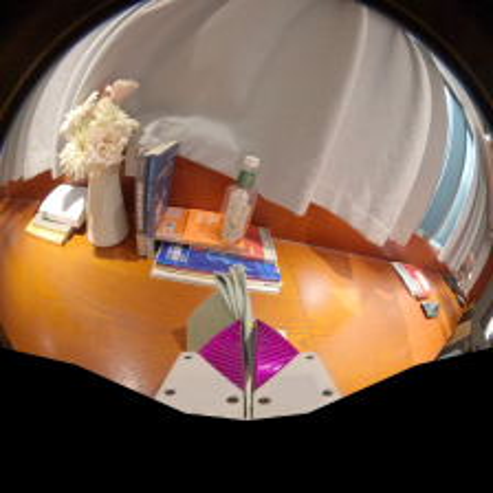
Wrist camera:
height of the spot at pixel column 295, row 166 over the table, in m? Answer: 0.263m.
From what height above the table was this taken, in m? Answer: 0.326m.
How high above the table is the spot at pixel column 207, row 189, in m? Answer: 0.116m.
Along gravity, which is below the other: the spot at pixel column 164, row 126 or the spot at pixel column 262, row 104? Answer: The spot at pixel column 164, row 126.
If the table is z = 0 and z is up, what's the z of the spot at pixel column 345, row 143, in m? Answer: 0.369m.
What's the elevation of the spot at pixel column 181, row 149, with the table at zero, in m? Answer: 0.221m.
